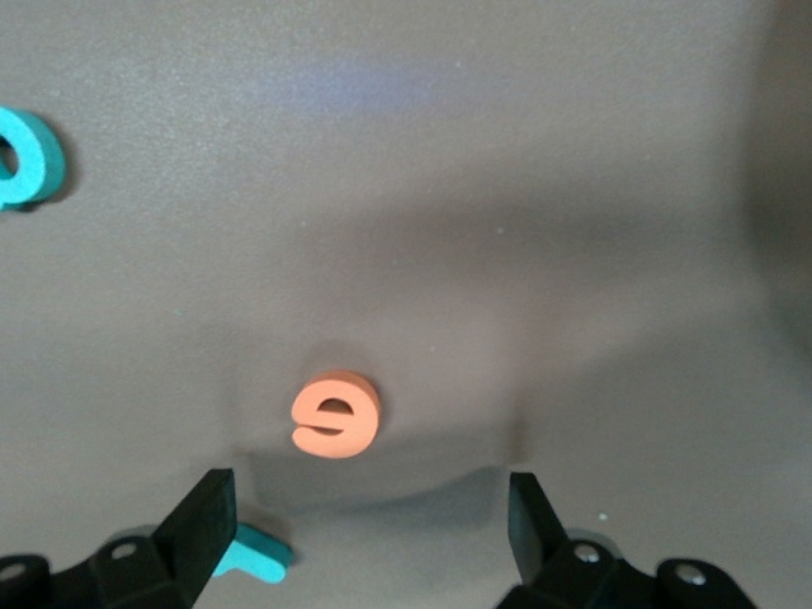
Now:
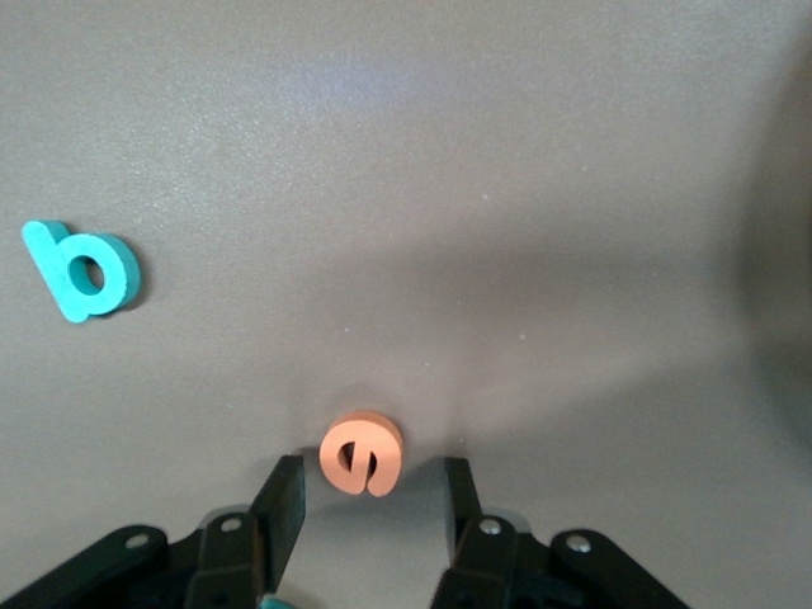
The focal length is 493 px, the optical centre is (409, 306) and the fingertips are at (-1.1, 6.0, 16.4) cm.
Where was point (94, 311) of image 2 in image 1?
[6, 199]
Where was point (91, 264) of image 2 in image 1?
[5, 144]
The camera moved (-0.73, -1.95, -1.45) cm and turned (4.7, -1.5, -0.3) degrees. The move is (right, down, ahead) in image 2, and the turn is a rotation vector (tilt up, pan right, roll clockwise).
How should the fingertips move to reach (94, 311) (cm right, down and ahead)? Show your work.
Same point in image 1: (6, 199)
Lens distortion: small
Without the rotation = (6, 199) rotated by (-4.7, 1.5, 0.3) degrees = (33, 240)
Parallax in y = 240 - 311 = -71 px
Pixels from centre = 240 - 306 = -66 px
Depth = (focal length * move down - pixels from centre * move ahead) / parallax = (493 * (-1.95) - (-66) * (-1.45)) / (-71) = (-961.35 - 95.7) / (-71) = -1057.05 / (-71) = 14.9 cm
Right of the camera = (x - centre x) * depth / focal length = (94 - 409) * 14.9 / 493 = -9.5 cm
Down from the camera = (y - centre y) * depth / focal length = (311 - 306) * 14.9 / 493 = 0.2 cm
From the fingertips = (right, down, depth) - fingertips = (-9.5, 0.2, 14.9) - (-1.1, 6.0, 16.4) = (-8.4, -5.8, -1.5) cm
Between the fingers? no
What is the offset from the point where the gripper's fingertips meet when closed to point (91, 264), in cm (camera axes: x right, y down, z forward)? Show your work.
Same point in image 1: (5, 144)
Lens distortion: small
Without the rotation = (5, 144) rotated by (-4.7, 1.5, 0.3) degrees = (36, 189)
Parallax in y = 189 - 264 = -75 px
Pixels from centre = 189 - 306 = -117 px
Depth = (focal length * move down - pixels from centre * move ahead) / parallax = (493 * (-1.95) - (-117) * (-1.45)) / (-75) = (-961.35 - 169.65) / (-75) = -1131 / (-75) = 15.1 cm
Right of the camera = (x - centre x) * depth / focal length = (91 - 409) * 15.1 / 493 = -9.7 cm
Down from the camera = (y - centre y) * depth / focal length = (264 - 306) * 15.1 / 493 = -1.3 cm
From the fingertips = (right, down, depth) - fingertips = (-9.7, -1.3, 15.1) - (-1.1, 6.0, 16.4) = (-8.6, -7.3, -1.3) cm
Between the fingers? no
